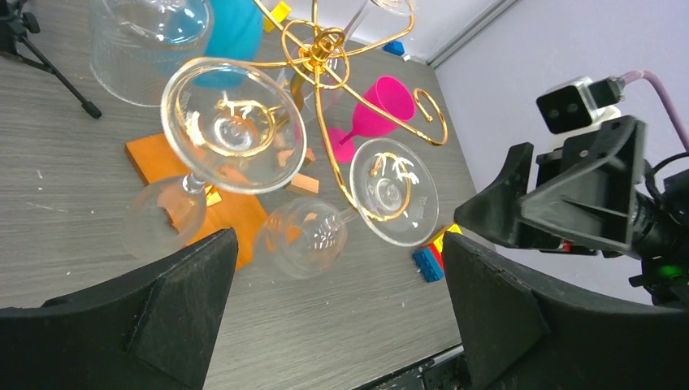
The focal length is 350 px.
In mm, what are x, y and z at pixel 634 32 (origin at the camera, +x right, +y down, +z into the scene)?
(560, -314, 669)

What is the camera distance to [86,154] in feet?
1.400

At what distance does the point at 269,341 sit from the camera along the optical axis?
0.472 metres

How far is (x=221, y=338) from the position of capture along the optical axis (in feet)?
1.444

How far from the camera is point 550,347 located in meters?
0.072

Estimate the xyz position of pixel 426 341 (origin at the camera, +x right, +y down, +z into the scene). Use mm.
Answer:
(147, 262, 627)

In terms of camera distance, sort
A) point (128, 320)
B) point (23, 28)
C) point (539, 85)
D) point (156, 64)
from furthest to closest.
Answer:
point (539, 85) > point (23, 28) > point (156, 64) > point (128, 320)

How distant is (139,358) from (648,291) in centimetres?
41.4

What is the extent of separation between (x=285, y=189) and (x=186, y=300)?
47.6cm

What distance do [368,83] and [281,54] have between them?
0.220m

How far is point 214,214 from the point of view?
473 millimetres

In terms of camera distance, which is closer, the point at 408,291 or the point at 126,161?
the point at 126,161

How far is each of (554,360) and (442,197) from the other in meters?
0.765

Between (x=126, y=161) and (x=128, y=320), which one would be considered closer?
(x=128, y=320)

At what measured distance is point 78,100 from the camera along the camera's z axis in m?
0.444

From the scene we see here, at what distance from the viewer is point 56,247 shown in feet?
1.242

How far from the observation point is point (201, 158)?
150 mm

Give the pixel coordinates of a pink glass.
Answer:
(367, 123)
